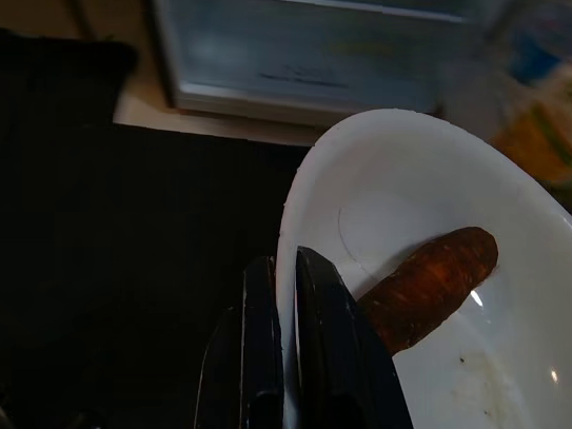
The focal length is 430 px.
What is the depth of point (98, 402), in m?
0.621
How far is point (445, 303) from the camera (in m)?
0.140
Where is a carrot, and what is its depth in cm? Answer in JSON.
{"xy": [427, 281], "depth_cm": 13.7}
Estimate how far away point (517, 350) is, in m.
0.158
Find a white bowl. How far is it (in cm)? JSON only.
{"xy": [406, 187], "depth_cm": 15.8}
